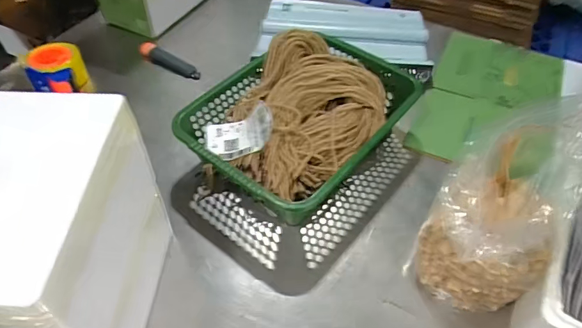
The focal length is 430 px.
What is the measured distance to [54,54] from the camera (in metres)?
0.839

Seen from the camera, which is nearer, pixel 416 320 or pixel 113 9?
pixel 416 320

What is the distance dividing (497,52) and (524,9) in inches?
33.69

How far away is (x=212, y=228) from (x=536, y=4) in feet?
4.992

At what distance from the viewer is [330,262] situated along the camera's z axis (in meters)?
0.628

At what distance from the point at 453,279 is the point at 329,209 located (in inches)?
8.29

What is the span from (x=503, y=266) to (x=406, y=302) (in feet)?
0.466

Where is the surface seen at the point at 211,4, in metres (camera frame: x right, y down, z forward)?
(-0.212, -0.424, 1.133)

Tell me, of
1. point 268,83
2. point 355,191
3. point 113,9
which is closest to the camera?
point 355,191

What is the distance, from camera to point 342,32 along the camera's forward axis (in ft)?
3.354

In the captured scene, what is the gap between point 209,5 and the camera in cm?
113.1

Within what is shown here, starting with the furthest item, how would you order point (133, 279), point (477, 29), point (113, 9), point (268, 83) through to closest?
point (477, 29)
point (113, 9)
point (268, 83)
point (133, 279)

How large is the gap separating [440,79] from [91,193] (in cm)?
74.4

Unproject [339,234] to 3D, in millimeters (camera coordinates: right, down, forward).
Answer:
(76, 109, 658)

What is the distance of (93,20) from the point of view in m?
1.086

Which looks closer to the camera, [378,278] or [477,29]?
[378,278]

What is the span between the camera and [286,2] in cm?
107.8

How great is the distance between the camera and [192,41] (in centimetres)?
102.0

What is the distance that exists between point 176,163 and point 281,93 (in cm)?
21.9

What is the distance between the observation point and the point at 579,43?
179.7 cm

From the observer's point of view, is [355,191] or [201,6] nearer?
[355,191]

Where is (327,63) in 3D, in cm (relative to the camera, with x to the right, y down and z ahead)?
(6.9, -18.8, 80.0)

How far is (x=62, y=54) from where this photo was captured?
2.754 ft
